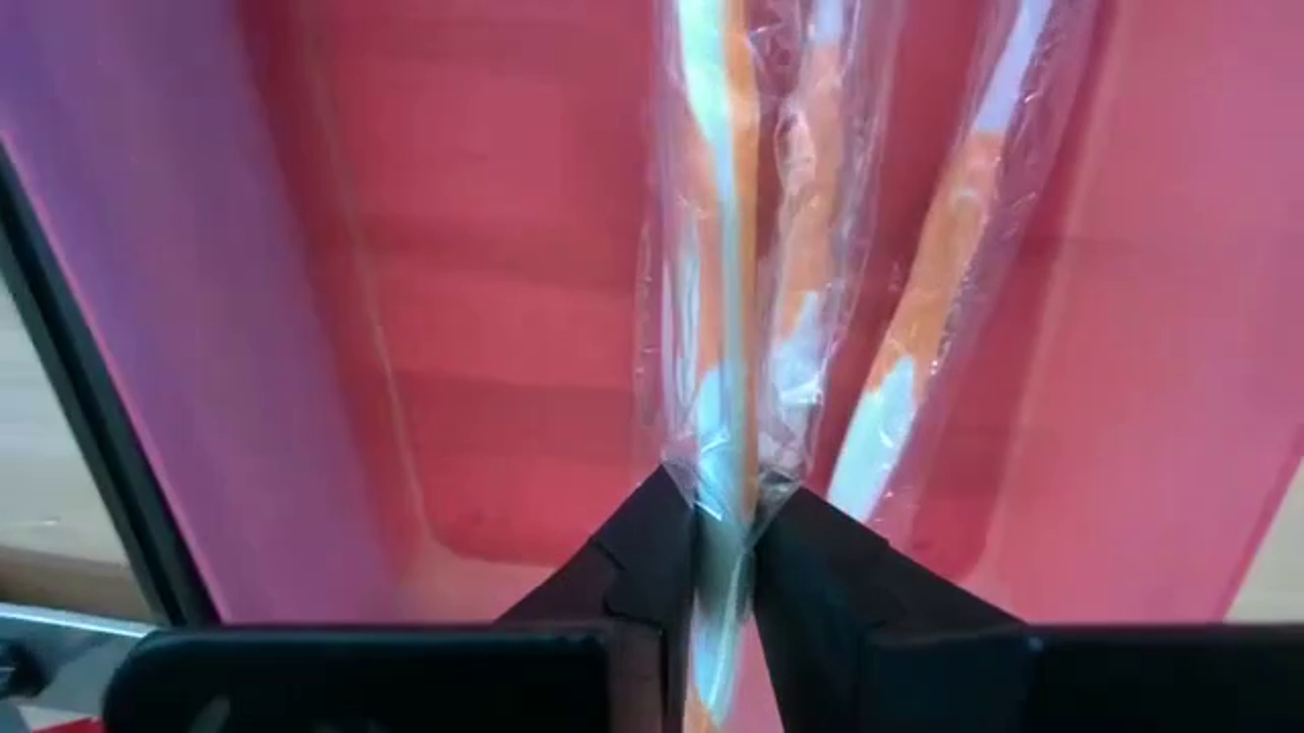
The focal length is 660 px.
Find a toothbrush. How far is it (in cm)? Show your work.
Location: (966, 200)
Opposite edges: (919, 247), (972, 266)
Size in the image = √((972 - 919)² + (266 - 247)²) = 56 px
Actual size ≈ 1.3 cm
Distance = focal length × actual size / size in the image = 660 × 1.3 / 56 = 15.3 cm
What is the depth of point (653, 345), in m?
0.166
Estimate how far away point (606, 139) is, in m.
0.145
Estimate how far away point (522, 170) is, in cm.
15.0
